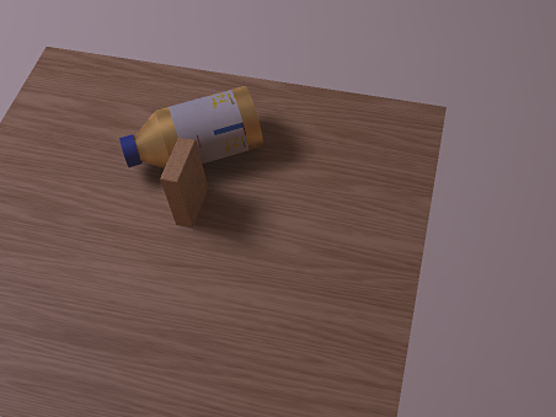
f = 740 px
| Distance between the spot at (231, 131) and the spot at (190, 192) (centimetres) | 7.3 centimetres |
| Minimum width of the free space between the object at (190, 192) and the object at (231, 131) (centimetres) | 0.6 centimetres |
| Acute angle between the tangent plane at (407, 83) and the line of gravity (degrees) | 90° |
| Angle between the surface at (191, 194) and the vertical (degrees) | 0° |
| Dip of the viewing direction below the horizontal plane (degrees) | 57° |
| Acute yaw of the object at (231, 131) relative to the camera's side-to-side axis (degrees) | 18° |
